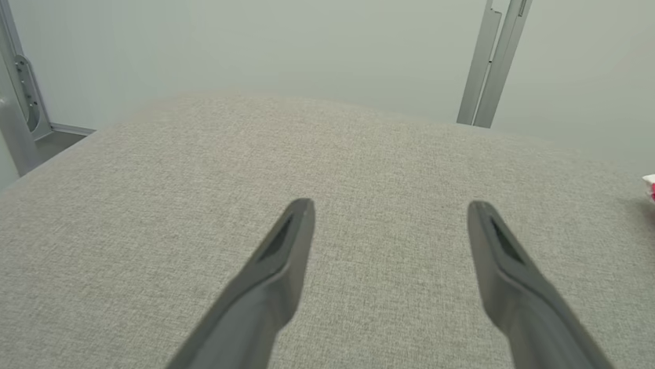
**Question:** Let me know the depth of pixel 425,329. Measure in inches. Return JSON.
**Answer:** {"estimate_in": 8.4}

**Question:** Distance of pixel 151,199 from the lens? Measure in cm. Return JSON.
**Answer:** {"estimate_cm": 30.6}

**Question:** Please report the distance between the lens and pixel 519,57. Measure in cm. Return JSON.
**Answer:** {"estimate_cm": 68.2}

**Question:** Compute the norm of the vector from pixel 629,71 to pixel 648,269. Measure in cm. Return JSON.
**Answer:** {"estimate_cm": 57.8}

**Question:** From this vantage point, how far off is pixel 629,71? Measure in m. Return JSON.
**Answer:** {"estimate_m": 0.639}

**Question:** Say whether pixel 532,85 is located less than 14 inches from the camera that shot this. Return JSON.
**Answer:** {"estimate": false}

